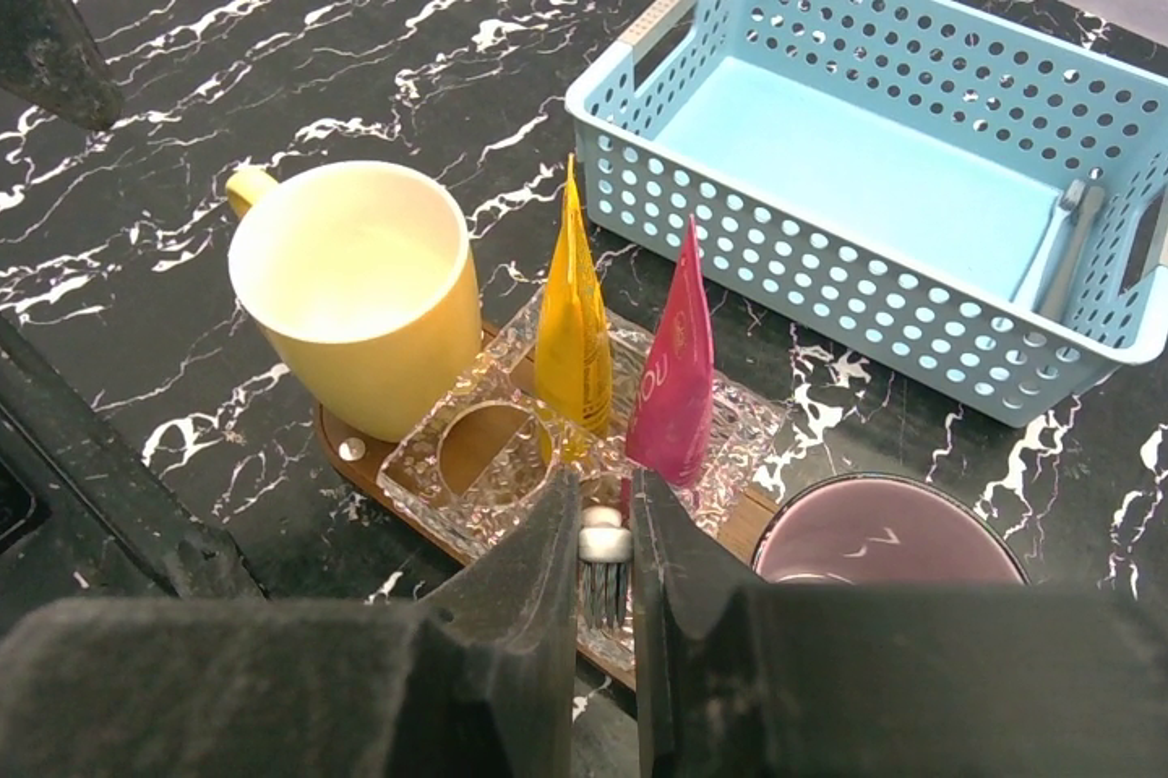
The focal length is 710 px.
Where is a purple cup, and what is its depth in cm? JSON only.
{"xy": [886, 543], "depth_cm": 24.3}
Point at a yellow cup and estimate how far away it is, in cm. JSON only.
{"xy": [359, 308], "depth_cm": 25.6}
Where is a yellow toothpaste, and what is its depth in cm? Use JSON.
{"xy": [575, 331], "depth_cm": 19.9}
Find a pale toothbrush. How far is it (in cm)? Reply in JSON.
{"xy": [604, 547], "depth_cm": 12.5}
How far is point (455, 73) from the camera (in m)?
0.487
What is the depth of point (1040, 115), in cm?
42.4
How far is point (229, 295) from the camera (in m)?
0.386
